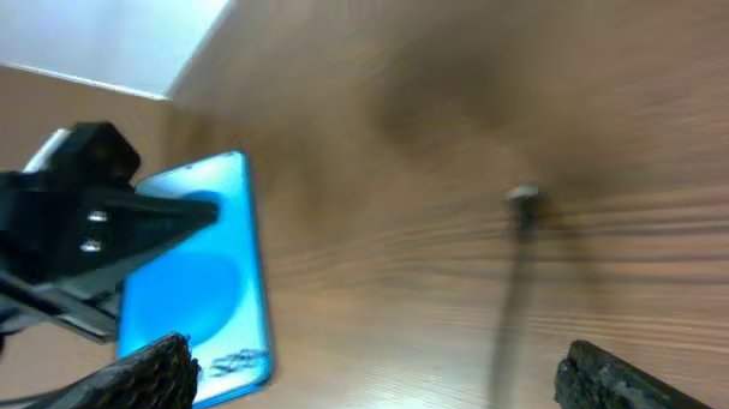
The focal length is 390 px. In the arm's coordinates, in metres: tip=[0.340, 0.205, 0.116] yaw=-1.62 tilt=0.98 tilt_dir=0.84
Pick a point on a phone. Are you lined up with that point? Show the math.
Phone: at (193, 295)
Going straight down, the gripper lands at: (588, 314)
Gap right in the image: about -0.145 m
Gap up in the image: about 0.005 m
Image right, in the arm's axes = (cos(yaw), sin(yaw)) = (cos(-1.62), sin(-1.62)) = (-0.049, -0.999)
Image up, in the arm's axes = (-sin(yaw), cos(yaw)) = (0.999, -0.049)
Move = gap right * image right + gap up * image up = -0.145 * (-0.049, -0.999) + 0.005 * (0.999, -0.049) = (0.012, 0.145) m
Goal = tip + move = (0.340, 0.205) + (0.012, 0.145) = (0.352, 0.350) m
Distance to move = sqrt(0.012^2 + 0.145^2) = 0.145 m
Lined up (within 0.02 m)? 0.145 >= 0.02, so no
